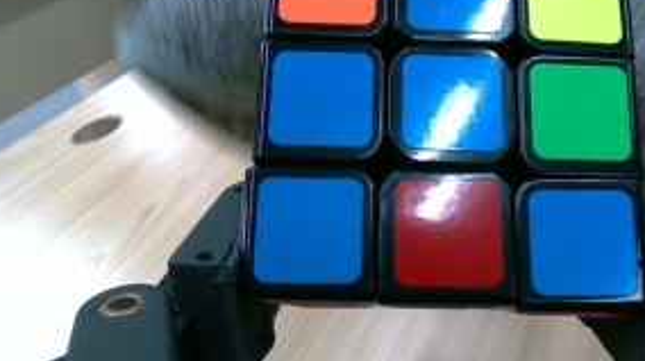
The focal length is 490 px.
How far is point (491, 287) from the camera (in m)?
0.075
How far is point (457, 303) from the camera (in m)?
0.076
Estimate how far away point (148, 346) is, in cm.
6.3
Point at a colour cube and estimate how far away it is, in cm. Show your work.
Pixel: (444, 175)
Endpoints: (259, 118), (633, 130)
Apparent size = sqrt((633 - 259)^2 + (130 - 118)^2) = 374 px
Actual size: about 6.1 cm
Depth = focal length * actual size / apparent size = 490 * 6.1 / 374 = 8.0 cm
